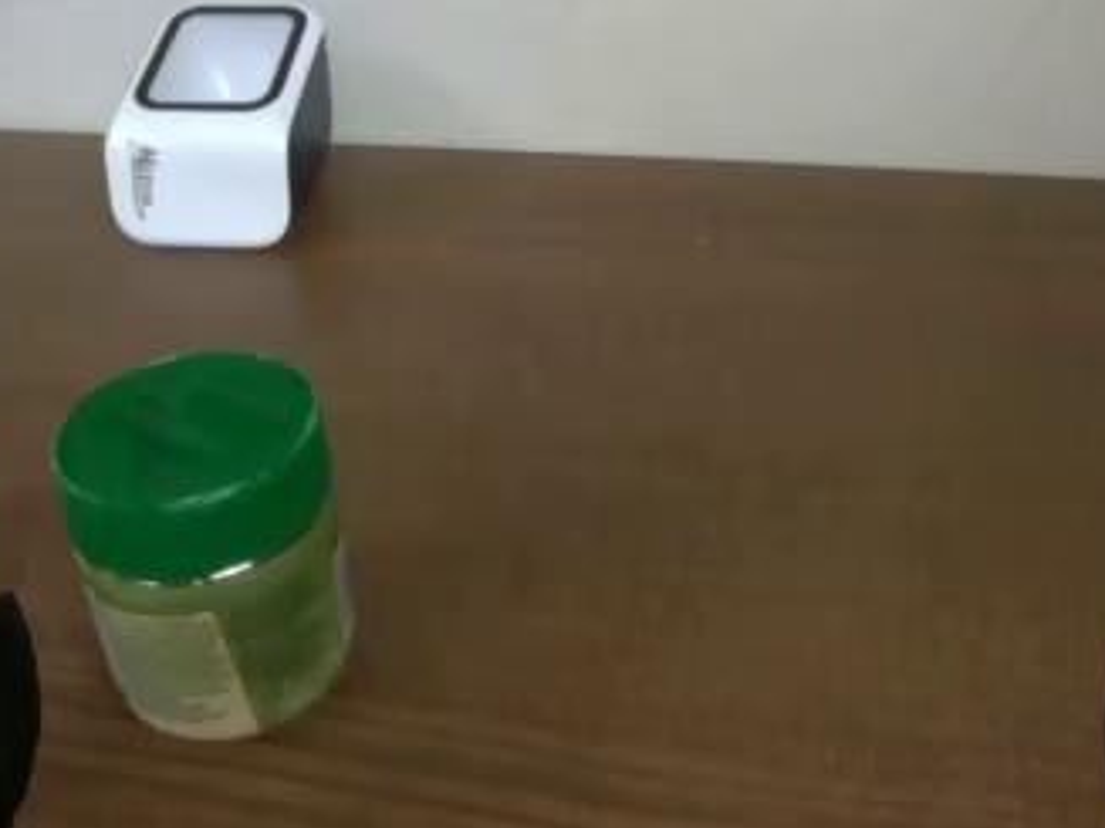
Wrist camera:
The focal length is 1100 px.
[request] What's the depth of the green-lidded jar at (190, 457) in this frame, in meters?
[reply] Roughly 0.261 m.
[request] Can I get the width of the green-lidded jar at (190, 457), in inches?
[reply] Roughly 2.3 in.
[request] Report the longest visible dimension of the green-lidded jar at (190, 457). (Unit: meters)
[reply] Roughly 0.101 m.
